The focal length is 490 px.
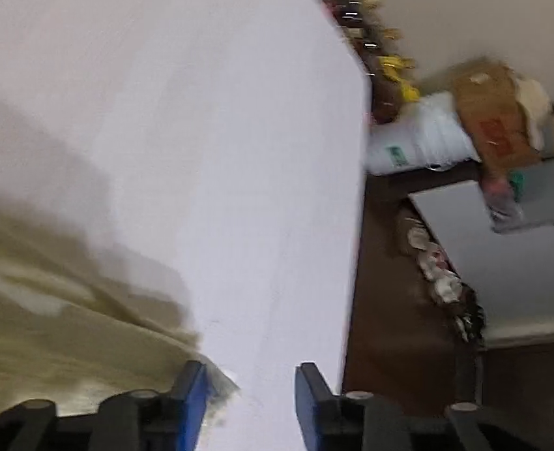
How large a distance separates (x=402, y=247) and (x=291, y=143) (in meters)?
2.000

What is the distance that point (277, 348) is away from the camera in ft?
0.626

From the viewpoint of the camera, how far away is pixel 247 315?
17.8 cm

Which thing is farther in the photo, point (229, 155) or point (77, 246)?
point (229, 155)

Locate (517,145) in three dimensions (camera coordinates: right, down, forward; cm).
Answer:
(95.3, -32.8, 173.9)

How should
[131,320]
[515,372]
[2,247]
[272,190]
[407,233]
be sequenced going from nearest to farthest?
[2,247] < [131,320] < [272,190] < [407,233] < [515,372]

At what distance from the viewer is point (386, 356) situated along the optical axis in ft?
6.159

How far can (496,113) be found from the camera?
1.650 metres

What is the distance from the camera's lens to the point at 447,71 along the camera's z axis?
1.859 metres

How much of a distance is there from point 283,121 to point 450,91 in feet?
5.678

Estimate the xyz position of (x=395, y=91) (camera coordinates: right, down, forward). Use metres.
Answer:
(0.435, -0.495, 1.695)

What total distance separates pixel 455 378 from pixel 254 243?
2876mm

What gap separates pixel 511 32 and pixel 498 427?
1.960 meters

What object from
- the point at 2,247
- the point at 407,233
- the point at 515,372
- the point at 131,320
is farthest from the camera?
the point at 515,372

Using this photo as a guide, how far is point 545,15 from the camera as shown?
153.0cm

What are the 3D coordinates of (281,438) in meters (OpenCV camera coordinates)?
(0.003, 0.086, 0.183)

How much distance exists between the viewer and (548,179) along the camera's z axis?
205.9 cm

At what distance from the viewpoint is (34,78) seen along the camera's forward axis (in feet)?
0.390

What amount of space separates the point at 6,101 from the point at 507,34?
196.2 centimetres

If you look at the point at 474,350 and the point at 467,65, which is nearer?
the point at 467,65

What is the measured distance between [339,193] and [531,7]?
1763 mm

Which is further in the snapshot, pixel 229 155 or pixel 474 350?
pixel 474 350

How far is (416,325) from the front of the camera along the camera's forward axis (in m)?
2.226
